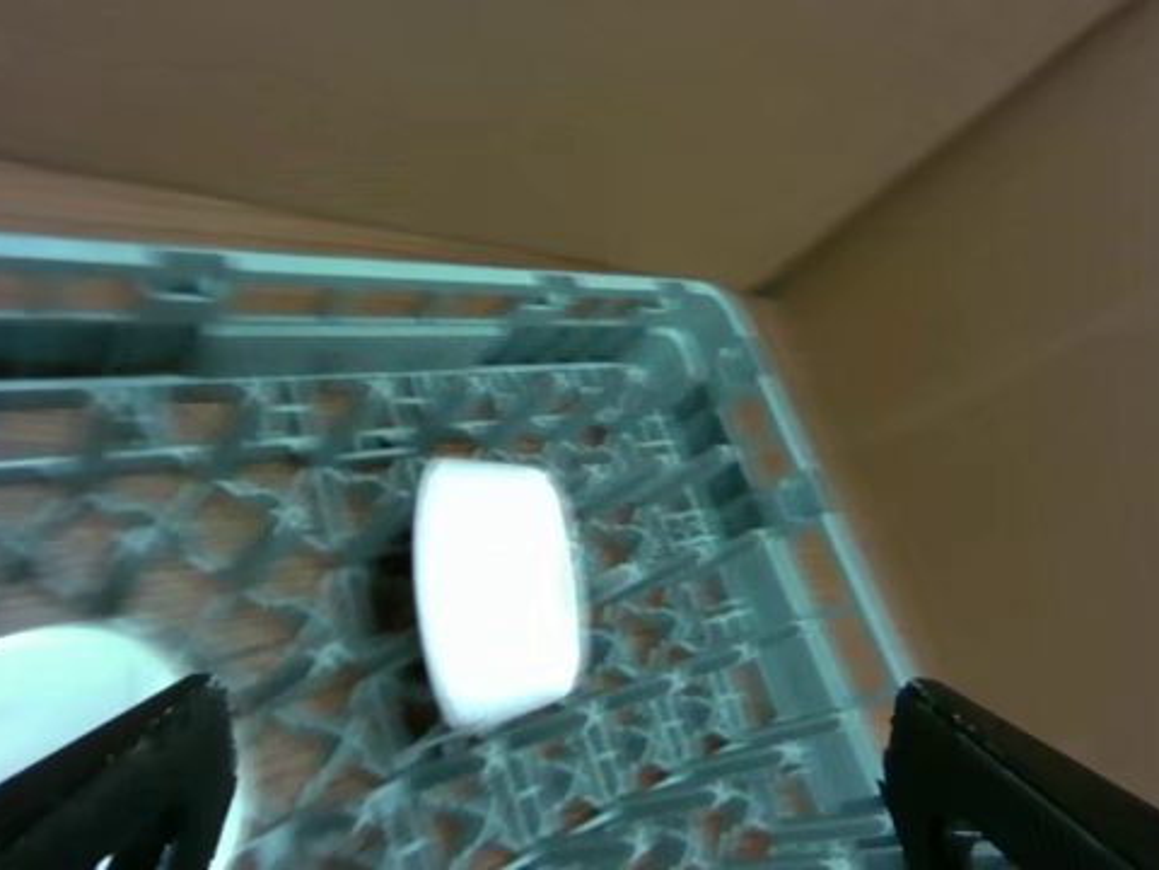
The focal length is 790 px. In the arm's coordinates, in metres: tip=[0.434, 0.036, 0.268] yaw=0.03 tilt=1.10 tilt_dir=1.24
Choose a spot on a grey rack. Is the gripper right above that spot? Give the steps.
Grey rack: pixel (121, 426)
Spot straight below the gripper: (137, 845)
Gap right in the image ≈ -0.048 m
Gap up in the image ≈ 0.160 m
Image right, in the arm's axes = (cos(yaw), sin(yaw)) = (cos(0.03), sin(0.03)) = (1.000, 0.030)
Image up, in the arm's axes = (-sin(yaw), cos(yaw)) = (-0.030, 1.000)
Move = gap right × image right + gap up × image up = -0.048 × (1.000, 0.030) + 0.160 × (-0.030, 1.000) = (-0.053, 0.159) m
Goal = tip + move = (0.434, 0.036) + (-0.053, 0.159) = (0.381, 0.195) m
Distance to move = √((-0.053)² + 0.159²) = 0.168 m
Lined up (within 0.02 m)? 0.168 ≥ 0.02, so no
